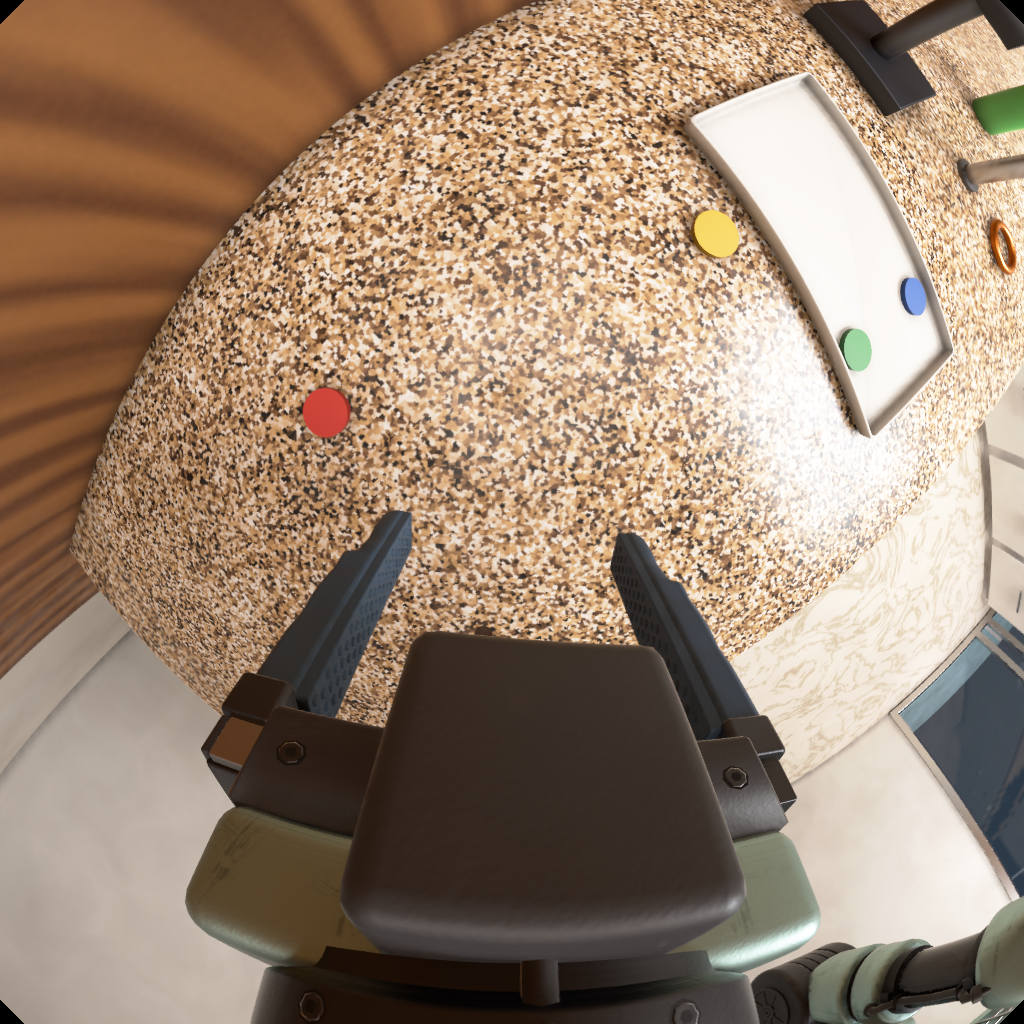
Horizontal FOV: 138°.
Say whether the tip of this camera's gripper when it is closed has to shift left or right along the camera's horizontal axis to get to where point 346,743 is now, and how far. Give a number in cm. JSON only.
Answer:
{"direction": "left", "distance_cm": 2.5}

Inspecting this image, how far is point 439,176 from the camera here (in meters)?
0.27

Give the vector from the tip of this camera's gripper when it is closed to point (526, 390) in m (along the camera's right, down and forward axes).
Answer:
(0.011, -0.112, 0.174)

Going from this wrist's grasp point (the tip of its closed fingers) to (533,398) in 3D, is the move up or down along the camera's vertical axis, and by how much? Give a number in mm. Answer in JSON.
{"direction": "up", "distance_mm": 106}

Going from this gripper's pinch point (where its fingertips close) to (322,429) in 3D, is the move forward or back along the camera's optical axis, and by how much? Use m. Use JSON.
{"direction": "forward", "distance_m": 0.177}

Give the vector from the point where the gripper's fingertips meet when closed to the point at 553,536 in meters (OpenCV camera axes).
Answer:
(0.038, 0.011, 0.223)

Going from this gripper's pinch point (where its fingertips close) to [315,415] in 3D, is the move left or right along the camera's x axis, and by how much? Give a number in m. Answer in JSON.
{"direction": "left", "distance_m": 0.173}

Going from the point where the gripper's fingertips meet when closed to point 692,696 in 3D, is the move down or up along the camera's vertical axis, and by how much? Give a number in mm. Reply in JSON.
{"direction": "down", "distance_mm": 30}

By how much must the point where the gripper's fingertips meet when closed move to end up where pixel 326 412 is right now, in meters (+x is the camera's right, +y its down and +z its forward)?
(-0.161, -0.098, 0.171)

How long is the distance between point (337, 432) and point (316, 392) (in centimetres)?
4.0

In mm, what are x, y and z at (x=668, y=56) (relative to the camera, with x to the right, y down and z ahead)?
(146, -426, 213)

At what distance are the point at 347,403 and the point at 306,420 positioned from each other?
0.04 meters

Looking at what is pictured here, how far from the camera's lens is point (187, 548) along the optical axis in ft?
1.31

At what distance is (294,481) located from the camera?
0.37 meters

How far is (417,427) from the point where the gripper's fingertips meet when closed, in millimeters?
219

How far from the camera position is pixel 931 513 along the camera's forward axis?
1.35 metres

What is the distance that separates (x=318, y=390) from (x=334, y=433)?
0.134 ft

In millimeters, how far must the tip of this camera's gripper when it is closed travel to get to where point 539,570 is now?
241

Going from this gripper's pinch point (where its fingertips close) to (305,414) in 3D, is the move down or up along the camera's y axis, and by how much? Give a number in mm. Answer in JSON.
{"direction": "up", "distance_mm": 98}

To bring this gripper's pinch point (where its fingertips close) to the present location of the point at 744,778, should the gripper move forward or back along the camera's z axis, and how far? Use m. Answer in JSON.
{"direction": "back", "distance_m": 0.118}
